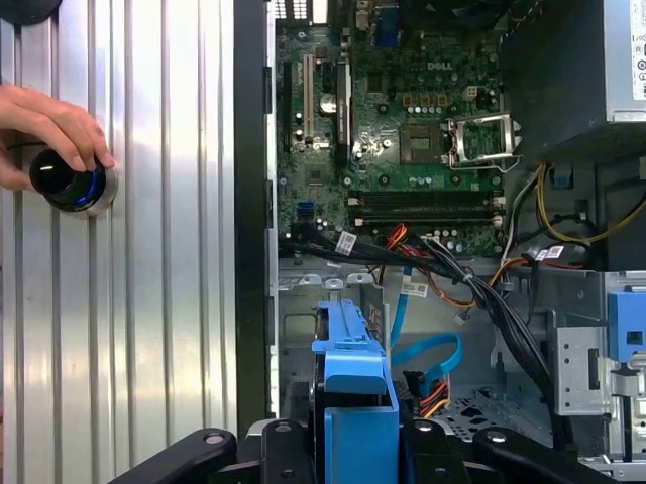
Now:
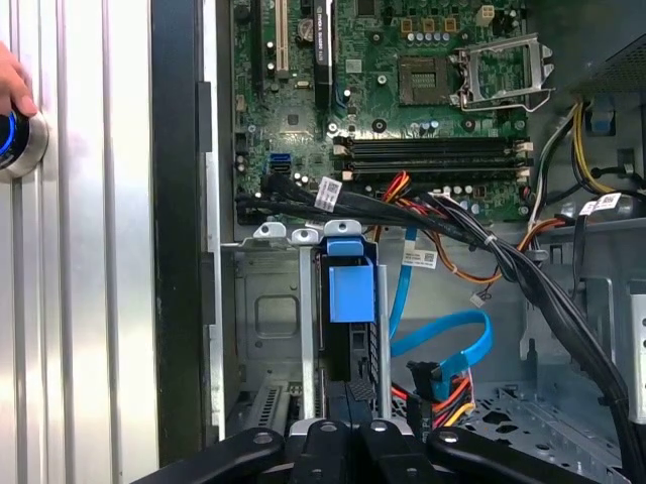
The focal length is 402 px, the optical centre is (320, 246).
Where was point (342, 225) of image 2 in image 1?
[360, 277]
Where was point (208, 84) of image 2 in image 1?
[271, 181]
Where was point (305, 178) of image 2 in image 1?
[325, 222]
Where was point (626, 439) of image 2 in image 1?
[556, 427]
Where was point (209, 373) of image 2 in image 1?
[270, 377]
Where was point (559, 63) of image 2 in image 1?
[526, 135]
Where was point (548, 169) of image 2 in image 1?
[518, 216]
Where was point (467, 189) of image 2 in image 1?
[453, 232]
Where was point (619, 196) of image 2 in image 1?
[562, 248]
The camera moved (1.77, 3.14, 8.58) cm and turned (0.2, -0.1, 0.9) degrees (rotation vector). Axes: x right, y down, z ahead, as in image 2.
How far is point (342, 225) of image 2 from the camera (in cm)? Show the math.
In image 1: (360, 277)
Lens distortion: small
Corrected for the turn = (360, 277) rotated by (-0.2, 0.1, -0.9) degrees = (361, 278)
Shift in y = 278 - 225 = 53 px
Pixels from centre = 278 - 246 = 32 px
Depth = (focal length × move down - pixels from centre × move ahead) / shift = (402 × 3.14 - 32 × 8.58) / 53 = (1262.28 - 274.56) / 53 = 987.72 / 53 = 18.6 cm
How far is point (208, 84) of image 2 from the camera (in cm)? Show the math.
In image 1: (271, 181)
Lens distortion: small
Corrected for the turn = (271, 181) rotated by (-0.2, 0.1, -0.9) degrees = (271, 183)
Shift in y = 183 - 84 = 99 px
Pixels from centre = 183 - 246 = -63 px
Depth = (focal length × move down - pixels from centre × move ahead) / shift = (402 × 3.14 - (-63) × 8.58) / 99 = (1262.28 - (-540.54)) / 99 = 1802.82 / 99 = 18.2 cm
